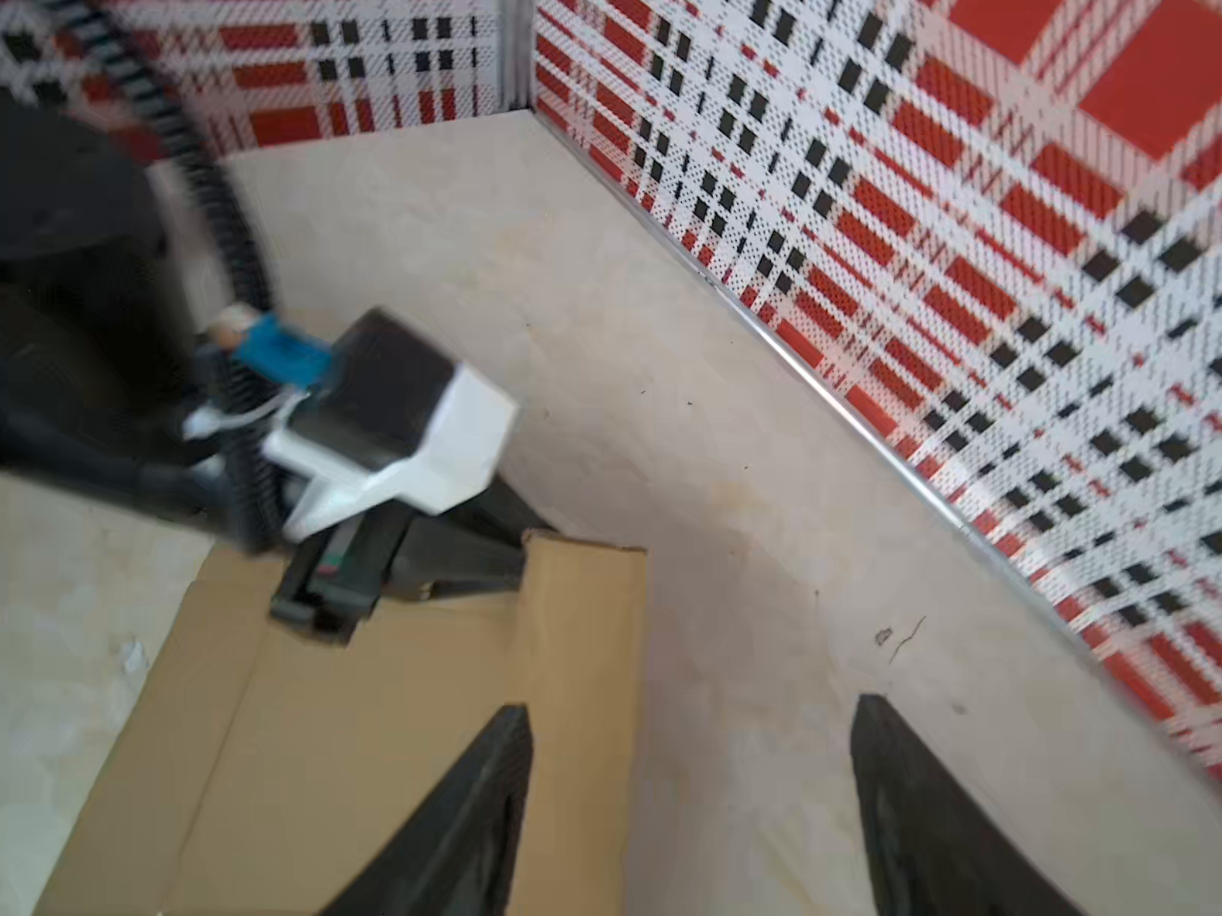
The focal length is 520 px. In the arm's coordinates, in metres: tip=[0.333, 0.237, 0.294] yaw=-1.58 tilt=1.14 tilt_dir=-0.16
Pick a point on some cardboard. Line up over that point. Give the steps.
Cardboard: pixel (221, 797)
Where the gripper would land: (586, 794)
Offset right in the picture ≈ -0.135 m
Offset up in the picture ≈ 0.005 m
Picture right, in the arm's axes = (cos(yaw), sin(yaw)) = (cos(-1.58), sin(-1.58)) = (-0.009, -1.000)
Picture up, in the arm's axes = (-sin(yaw), cos(yaw)) = (1.000, -0.009)
Move = offset right × picture right + offset up × picture up = -0.135 × (-0.009, -1.000) + 0.005 × (1.000, -0.009) = (0.006, 0.135) m
New position = tip + move = (0.333, 0.237) + (0.006, 0.135) = (0.339, 0.372) m
Distance to move = √(0.006² + 0.135²) = 0.135 m
Lined up before the move (within 0.02 m)? 0.135 ≥ 0.02, so no
